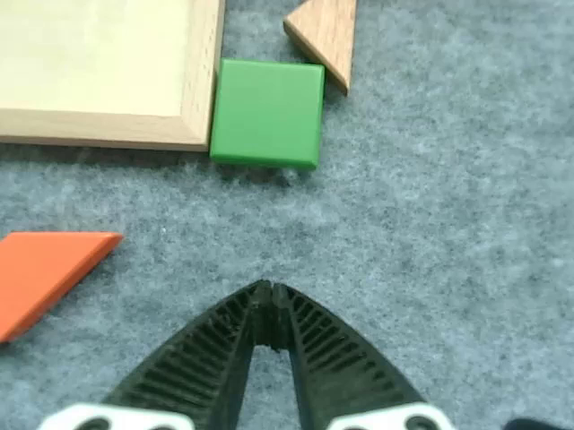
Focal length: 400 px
Input: Looking at this photo, what's the depth of the green square? In cm, please. No need to be exact.
Output: 13 cm.
Input: How wide does the green square measure? In cm, please. No need to be exact.
Output: 4 cm.
